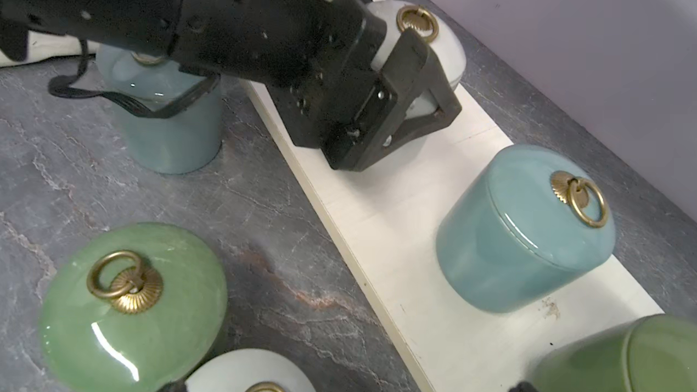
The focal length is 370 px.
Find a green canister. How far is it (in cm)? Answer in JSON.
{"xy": [133, 312], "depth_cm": 16.4}
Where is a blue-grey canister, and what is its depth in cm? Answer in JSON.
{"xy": [524, 235], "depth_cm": 18.5}
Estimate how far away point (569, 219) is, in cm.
18.4
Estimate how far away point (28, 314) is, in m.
0.233
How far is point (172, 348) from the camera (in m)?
0.166
